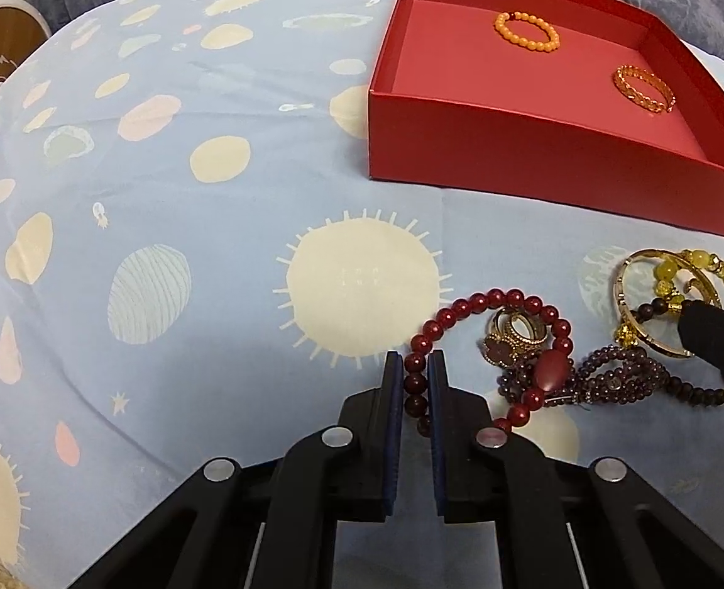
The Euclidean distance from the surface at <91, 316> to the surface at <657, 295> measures 27 cm.
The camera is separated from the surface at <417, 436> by 12 cm.
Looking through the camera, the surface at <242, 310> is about 15 cm away.
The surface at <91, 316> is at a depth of 15 cm.
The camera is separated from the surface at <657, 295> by 15 cm.
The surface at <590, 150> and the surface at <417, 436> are 13 cm apart.
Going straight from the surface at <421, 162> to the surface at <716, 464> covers 20 cm.
